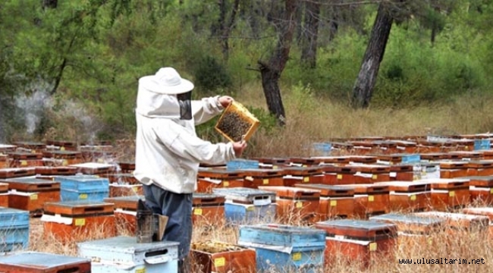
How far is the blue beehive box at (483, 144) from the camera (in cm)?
1818.8
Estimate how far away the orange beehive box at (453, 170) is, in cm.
1248.4
